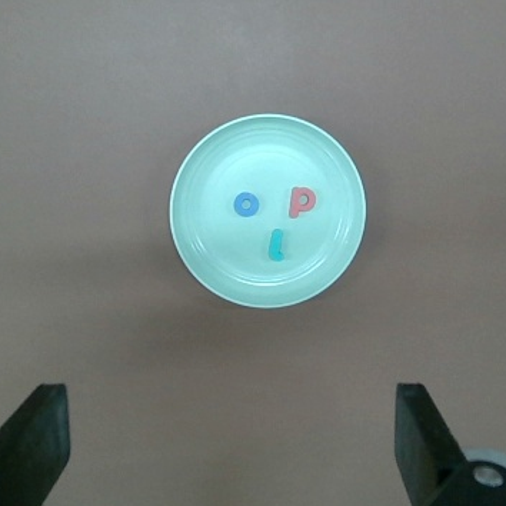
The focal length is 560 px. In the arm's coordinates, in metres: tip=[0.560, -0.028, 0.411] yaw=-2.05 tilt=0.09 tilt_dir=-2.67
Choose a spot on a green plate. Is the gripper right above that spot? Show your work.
Green plate: pixel (269, 200)
Going straight down, the gripper lands at: (230, 191)
Error right in the image ≈ 0.040 m
Error up in the image ≈ -0.011 m
Image right, in the arm's axes = (cos(yaw), sin(yaw)) = (cos(-2.05), sin(-2.05)) = (-0.461, -0.887)
Image up, in the arm's axes = (-sin(yaw), cos(yaw)) = (0.887, -0.461)
Move = error right × image right + error up × image up = 0.040 × (-0.461, -0.887) + (-0.011) × (0.887, -0.461) = (-0.028, -0.030) m
New position = tip + move = (0.560, -0.028) + (-0.028, -0.030) = (0.532, -0.058) m
Distance to move = √((-0.028)² + (-0.030)²) = 0.041 m
Lined up (within 0.02 m)? 0.041 ≥ 0.02, so no
